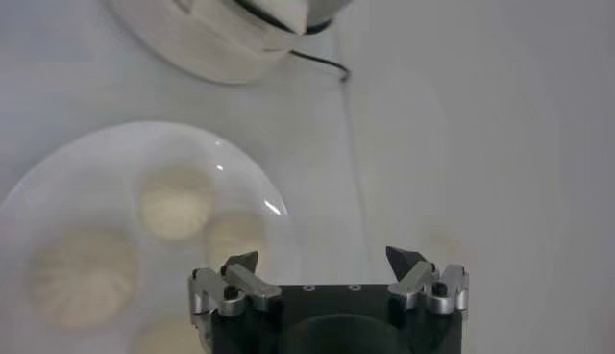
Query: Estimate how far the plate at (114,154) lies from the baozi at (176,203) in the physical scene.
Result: 0.080 meters
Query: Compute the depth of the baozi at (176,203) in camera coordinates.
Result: 0.357 meters
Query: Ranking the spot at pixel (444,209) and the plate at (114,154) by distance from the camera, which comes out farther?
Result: the spot at pixel (444,209)
